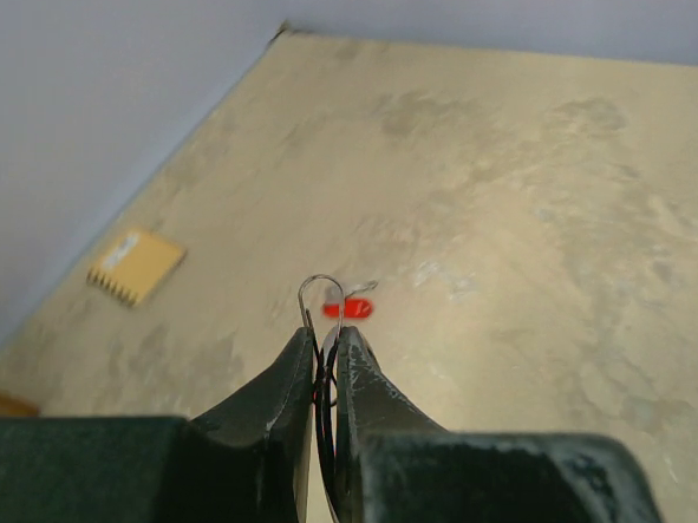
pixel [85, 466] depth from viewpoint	0.031 metres
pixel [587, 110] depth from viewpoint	0.502 metres
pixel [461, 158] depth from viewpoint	0.511 metres
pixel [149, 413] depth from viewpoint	0.437 metres
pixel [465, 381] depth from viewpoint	0.376 metres
